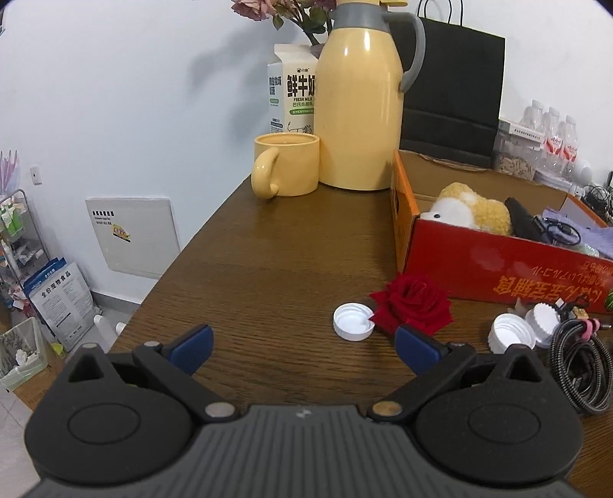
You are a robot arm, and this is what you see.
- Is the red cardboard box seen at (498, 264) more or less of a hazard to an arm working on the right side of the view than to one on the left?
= more
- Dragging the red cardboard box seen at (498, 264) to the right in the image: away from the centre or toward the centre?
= away from the centre
